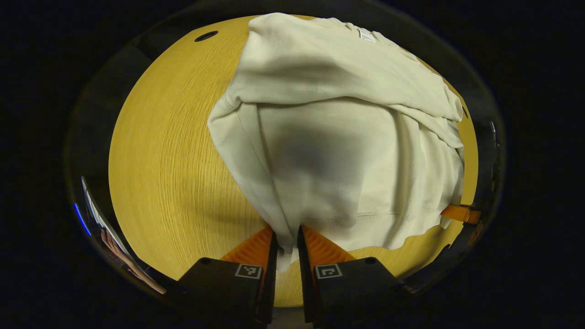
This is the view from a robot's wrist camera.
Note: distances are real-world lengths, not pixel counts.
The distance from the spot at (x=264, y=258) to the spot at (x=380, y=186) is 14.6 centimeters.
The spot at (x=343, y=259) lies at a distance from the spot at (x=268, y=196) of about 8.7 centimeters.
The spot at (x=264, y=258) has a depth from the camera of 7.9 centimeters.
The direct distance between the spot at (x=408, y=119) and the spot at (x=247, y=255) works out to 22.8 centimeters.
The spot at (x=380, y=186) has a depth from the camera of 14.6 centimeters.
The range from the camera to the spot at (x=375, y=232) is 14.3 centimeters.
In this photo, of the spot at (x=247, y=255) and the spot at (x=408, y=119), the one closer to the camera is the spot at (x=247, y=255).
